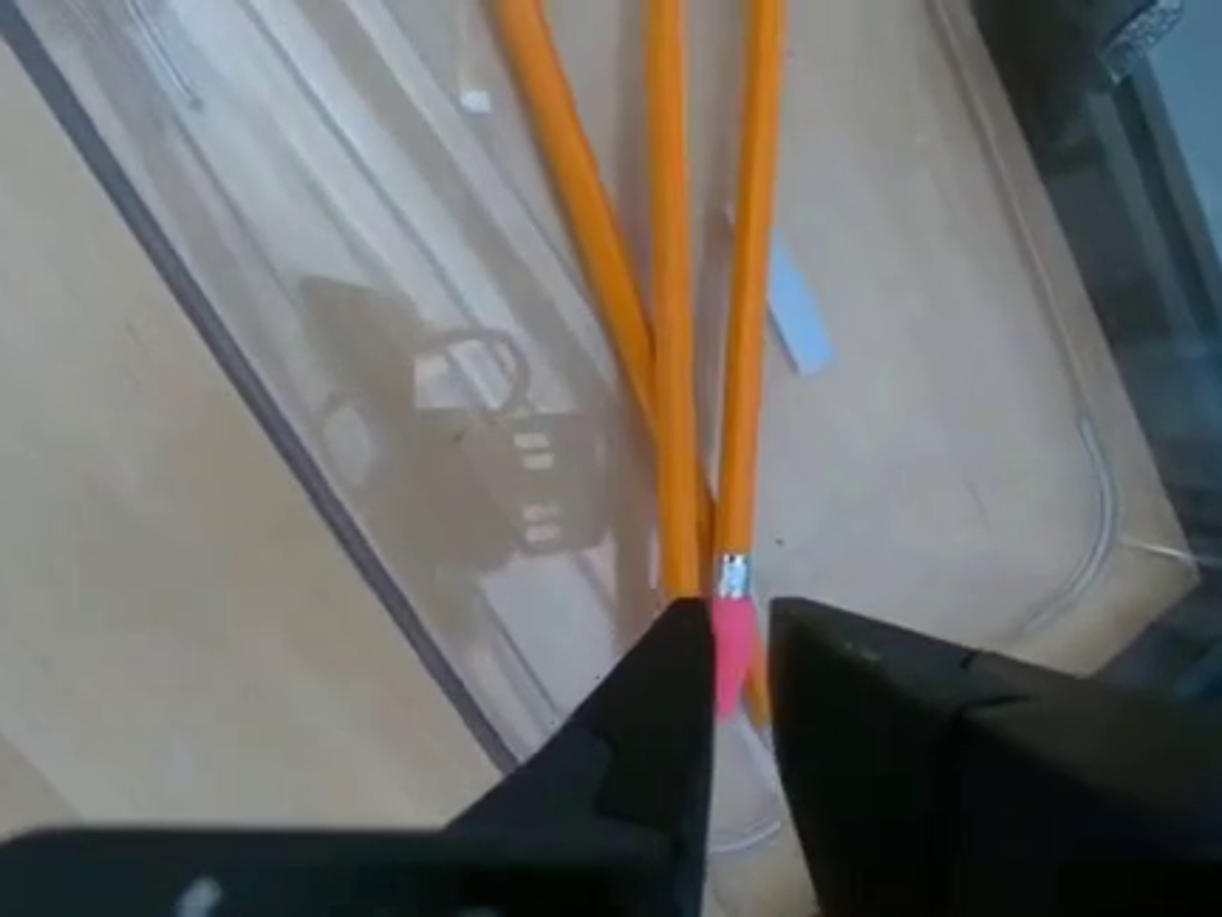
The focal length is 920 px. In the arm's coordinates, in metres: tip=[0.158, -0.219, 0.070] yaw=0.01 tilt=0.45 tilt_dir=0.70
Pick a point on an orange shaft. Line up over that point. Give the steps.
Orange shaft: pixel (762, 199)
Going straight down, the gripper lands at: (554, 569)
Error right in the picture: about 0.038 m
Error up in the picture: about 0.072 m
Picture right, in the arm's axes = (cos(yaw), sin(yaw)) = (cos(0.01), sin(0.01)) = (1.000, 0.010)
Picture up, in the arm's axes = (-sin(yaw), cos(yaw)) = (-0.010, 1.000)
Move = error right * picture right + error up * picture up = 0.038 * (1.000, 0.010) + 0.072 * (-0.010, 1.000) = (0.037, 0.072) m
Goal = tip + move = (0.158, -0.219) + (0.037, 0.072) = (0.195, -0.147) m
Distance to move = sqrt(0.037^2 + 0.072^2) = 0.081 m
Lined up before the move (within 0.02 m)? 0.081 >= 0.02, so no
